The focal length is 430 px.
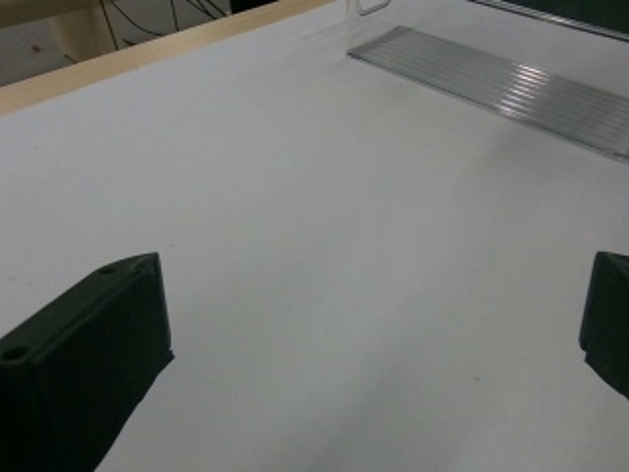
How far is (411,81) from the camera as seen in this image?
0.362m

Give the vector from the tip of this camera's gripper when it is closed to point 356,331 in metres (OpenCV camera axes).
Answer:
(0.003, 0.036, 0.082)

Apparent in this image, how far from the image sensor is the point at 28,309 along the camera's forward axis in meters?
0.204

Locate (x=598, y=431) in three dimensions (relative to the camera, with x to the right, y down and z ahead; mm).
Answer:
(113, 78, 161)

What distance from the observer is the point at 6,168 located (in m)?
0.278

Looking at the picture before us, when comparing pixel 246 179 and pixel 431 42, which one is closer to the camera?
pixel 246 179

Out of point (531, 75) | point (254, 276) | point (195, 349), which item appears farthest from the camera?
point (531, 75)

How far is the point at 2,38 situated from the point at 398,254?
2304 mm

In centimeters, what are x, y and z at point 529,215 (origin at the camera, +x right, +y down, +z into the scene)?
(12.9, -1.2, 24.7)

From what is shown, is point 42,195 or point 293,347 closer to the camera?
point 293,347

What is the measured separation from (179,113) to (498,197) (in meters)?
0.234

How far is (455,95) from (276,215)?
19.8 cm

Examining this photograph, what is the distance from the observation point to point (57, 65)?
1.721 metres

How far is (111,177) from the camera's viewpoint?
0.272m

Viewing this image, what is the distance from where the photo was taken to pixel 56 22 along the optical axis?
5.516 ft

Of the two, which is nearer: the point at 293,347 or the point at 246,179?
the point at 293,347

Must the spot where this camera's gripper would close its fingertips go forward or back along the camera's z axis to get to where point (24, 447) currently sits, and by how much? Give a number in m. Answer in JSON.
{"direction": "back", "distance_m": 0.052}

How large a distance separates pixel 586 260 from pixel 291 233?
16.2cm

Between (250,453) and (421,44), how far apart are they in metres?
0.384

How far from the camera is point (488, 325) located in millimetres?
196

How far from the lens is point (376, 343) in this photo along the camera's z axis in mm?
190

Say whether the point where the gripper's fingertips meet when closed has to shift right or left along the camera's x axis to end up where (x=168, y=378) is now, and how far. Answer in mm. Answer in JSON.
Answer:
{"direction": "left", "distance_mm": 77}

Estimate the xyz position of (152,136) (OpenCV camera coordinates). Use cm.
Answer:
(-11.2, -6.9, 30.3)

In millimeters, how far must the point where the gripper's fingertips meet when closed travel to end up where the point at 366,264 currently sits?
110

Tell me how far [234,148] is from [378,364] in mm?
179

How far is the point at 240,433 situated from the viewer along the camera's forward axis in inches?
6.45

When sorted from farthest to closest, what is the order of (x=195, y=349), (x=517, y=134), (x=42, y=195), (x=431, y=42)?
1. (x=431, y=42)
2. (x=517, y=134)
3. (x=42, y=195)
4. (x=195, y=349)
